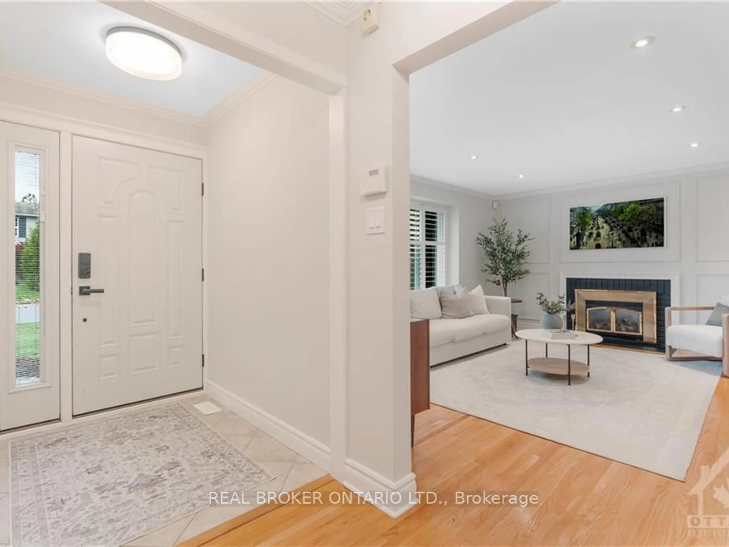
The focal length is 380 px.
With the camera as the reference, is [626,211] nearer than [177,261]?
No

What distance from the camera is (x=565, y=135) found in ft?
13.0

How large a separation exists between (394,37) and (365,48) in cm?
21

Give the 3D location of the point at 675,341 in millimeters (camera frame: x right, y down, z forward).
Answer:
(3643, 791, 4389)

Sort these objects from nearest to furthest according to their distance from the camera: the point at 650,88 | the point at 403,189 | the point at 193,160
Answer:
the point at 403,189
the point at 650,88
the point at 193,160

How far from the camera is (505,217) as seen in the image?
23.5ft

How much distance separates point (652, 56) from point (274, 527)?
352 cm

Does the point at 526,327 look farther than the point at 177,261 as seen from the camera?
Yes

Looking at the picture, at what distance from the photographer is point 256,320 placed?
282 cm

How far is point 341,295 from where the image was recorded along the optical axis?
6.69ft

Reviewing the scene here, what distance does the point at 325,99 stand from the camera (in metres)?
2.21

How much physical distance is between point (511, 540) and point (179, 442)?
6.74 feet

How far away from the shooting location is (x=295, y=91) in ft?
8.04

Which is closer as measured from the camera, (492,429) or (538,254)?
(492,429)

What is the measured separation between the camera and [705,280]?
16.7 ft

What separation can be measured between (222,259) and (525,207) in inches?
220

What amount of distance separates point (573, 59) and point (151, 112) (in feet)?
10.7

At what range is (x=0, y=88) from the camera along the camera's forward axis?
2.65m

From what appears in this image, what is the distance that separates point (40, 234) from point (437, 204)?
513 centimetres

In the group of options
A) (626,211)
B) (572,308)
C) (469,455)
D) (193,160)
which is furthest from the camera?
(626,211)

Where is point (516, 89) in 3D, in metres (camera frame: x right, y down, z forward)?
(1.19, -1.43, 2.95)

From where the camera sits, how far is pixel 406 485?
1.85m

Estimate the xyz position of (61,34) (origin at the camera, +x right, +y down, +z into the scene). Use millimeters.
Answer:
(-1785, -1406, 2300)
